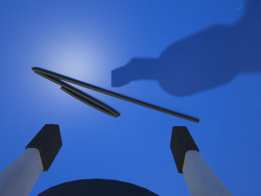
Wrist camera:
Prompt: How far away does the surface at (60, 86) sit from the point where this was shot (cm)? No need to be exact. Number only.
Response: 21

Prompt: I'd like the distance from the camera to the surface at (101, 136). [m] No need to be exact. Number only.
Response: 0.23

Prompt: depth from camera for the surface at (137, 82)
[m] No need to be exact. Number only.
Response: 0.20

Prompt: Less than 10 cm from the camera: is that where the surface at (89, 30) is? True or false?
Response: False

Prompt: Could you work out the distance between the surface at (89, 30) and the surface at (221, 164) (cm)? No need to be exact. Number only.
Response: 26

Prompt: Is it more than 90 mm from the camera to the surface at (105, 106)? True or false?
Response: True

